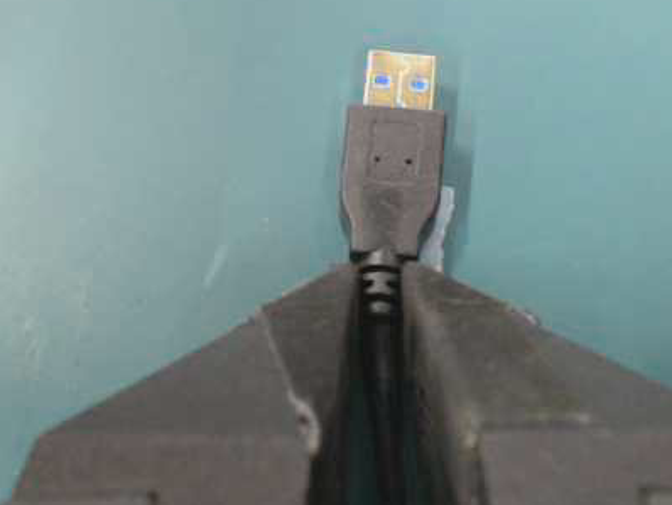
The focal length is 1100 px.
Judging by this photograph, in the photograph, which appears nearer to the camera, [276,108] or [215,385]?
[215,385]

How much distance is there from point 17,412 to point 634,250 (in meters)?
0.086

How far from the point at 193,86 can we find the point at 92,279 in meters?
0.033

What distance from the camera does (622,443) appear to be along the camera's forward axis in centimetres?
7.8

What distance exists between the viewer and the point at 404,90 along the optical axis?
6.71 inches

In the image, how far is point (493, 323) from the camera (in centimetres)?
11.6

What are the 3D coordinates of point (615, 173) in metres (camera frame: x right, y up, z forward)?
(0.041, 0.012, 0.159)

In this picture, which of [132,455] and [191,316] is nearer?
[132,455]

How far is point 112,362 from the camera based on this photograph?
5.70 inches

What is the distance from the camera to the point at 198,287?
5.88 inches

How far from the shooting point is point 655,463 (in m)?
0.076

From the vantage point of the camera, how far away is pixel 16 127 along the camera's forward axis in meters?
0.160

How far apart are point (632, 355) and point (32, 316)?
8.1 centimetres

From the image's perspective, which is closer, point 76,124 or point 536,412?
point 536,412

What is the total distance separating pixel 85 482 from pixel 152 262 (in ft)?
0.257

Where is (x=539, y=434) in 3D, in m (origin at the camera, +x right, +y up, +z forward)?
(0.015, -0.013, 0.079)

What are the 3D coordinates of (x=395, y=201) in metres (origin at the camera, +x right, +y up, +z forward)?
(0.009, 0.008, 0.163)

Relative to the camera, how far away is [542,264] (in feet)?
0.500

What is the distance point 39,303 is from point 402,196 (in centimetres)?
5.4

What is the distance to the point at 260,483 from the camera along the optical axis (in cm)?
7.4
